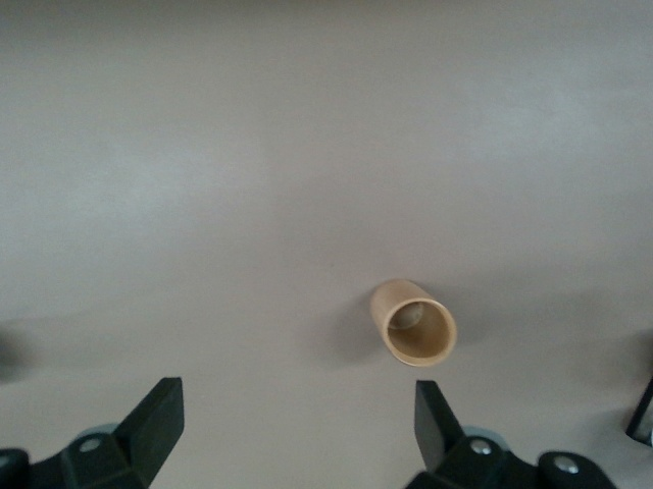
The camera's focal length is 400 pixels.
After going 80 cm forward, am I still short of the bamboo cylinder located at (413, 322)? No
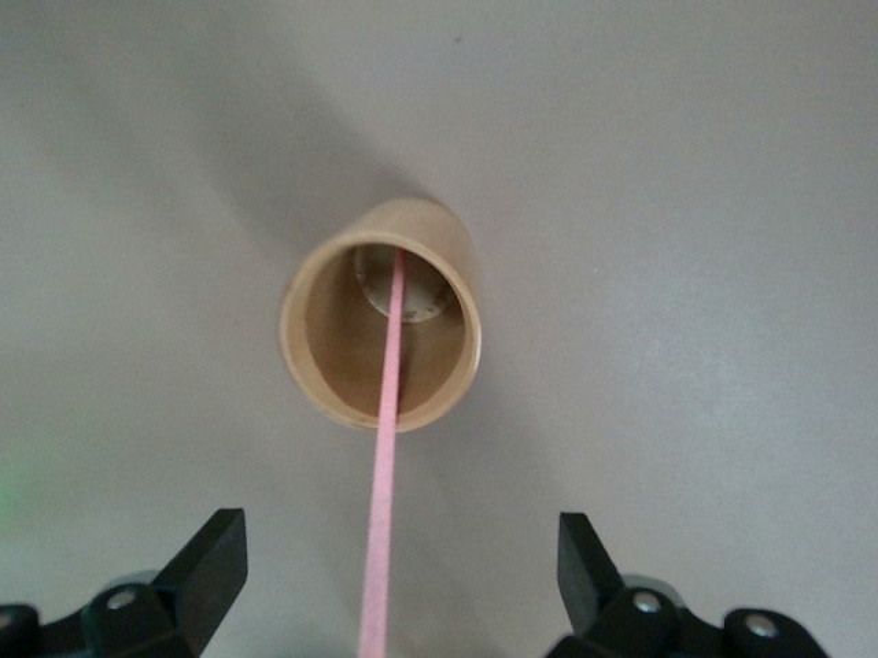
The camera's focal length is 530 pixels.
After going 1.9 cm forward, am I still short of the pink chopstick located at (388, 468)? Yes
